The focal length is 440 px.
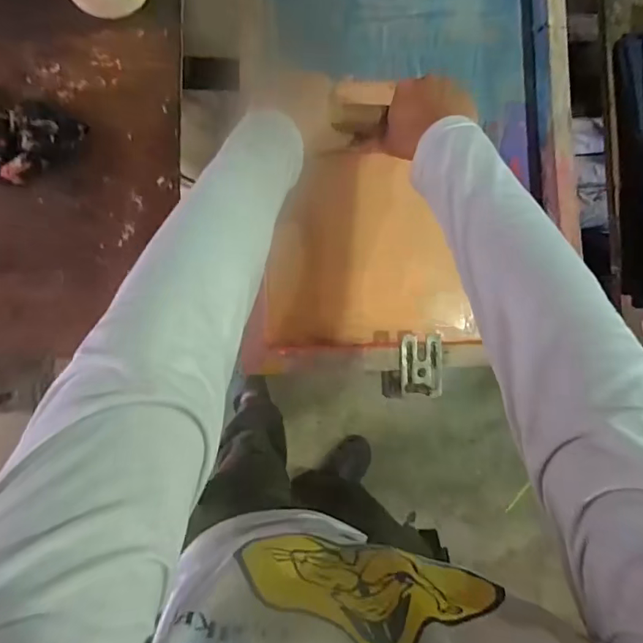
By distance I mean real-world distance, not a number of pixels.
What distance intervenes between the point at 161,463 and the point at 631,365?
0.270 m

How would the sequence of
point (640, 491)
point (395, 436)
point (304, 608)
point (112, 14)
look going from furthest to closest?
point (395, 436) → point (112, 14) → point (304, 608) → point (640, 491)

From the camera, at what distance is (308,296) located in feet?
1.903

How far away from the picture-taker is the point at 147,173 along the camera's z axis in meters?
0.567

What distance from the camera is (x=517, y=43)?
0.607 metres

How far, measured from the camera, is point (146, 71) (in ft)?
1.880

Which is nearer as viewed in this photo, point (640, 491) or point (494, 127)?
point (640, 491)

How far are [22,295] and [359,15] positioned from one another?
1.909 feet

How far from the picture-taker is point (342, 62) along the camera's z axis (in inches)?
23.00

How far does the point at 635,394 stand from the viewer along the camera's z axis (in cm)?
25.3

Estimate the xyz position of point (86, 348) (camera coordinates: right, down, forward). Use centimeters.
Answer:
(-13.6, 1.4, 26.0)

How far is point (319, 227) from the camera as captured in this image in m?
0.580

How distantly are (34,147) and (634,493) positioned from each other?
67.0cm

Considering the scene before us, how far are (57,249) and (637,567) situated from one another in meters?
0.628

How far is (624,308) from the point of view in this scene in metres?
0.659

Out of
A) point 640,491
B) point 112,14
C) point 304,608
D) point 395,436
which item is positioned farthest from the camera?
point 395,436

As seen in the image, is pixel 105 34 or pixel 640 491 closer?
pixel 640 491

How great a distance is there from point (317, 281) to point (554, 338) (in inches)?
13.62

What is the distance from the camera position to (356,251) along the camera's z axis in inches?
23.19

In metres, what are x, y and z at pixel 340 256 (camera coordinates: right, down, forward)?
(0.025, -0.090, 0.588)

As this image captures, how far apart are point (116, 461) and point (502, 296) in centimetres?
26.9

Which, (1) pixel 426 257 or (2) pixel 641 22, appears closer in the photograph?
(1) pixel 426 257

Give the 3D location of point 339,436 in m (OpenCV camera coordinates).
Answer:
(0.061, 0.373, 1.486)
